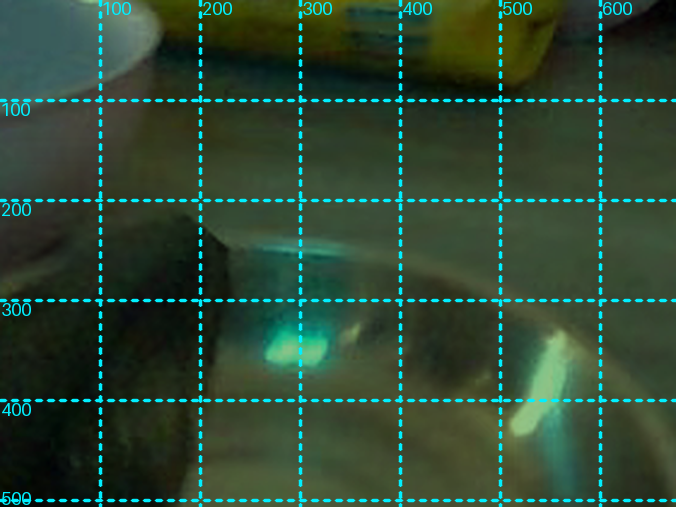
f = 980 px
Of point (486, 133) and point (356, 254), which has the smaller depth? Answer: Point (356, 254), by the look of it.
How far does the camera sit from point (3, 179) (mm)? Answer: Around 217 millimetres.
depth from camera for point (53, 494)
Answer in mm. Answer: The camera is 66 millimetres from point (53, 494).
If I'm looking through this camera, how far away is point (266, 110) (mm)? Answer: Close to 378 millimetres.
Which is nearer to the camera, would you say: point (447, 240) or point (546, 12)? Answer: That's point (447, 240).
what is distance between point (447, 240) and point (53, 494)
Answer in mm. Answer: I'd say 232 millimetres.
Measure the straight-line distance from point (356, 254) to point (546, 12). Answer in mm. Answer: It's about 203 millimetres.
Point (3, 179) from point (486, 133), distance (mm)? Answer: Estimated: 201 millimetres.
